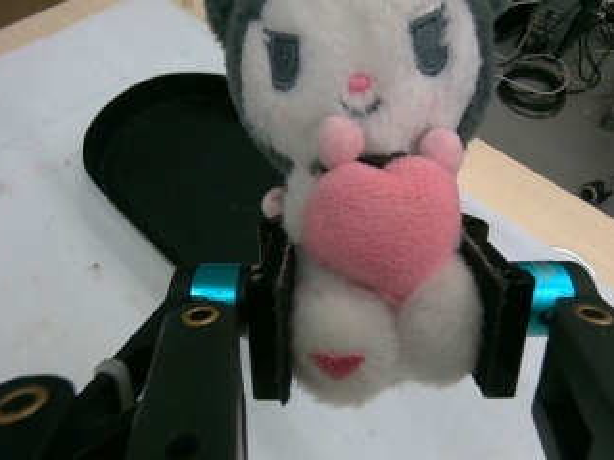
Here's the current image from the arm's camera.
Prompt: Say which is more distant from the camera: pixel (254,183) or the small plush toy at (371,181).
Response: pixel (254,183)

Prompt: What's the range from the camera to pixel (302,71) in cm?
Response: 8

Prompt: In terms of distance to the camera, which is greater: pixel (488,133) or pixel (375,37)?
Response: pixel (488,133)

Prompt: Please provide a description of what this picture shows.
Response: A robotic gripper holds a plush toy with a pink heart above a light-coloured work surface, with a black tray behind it and cables in the background.

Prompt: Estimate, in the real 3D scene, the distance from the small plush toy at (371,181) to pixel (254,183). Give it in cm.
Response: 28

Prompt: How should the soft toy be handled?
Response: Gently, without squeezing too hard.

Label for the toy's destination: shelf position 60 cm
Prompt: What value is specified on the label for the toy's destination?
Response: The specified value is 60 cm.

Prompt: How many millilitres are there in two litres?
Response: 2,000 millilitres

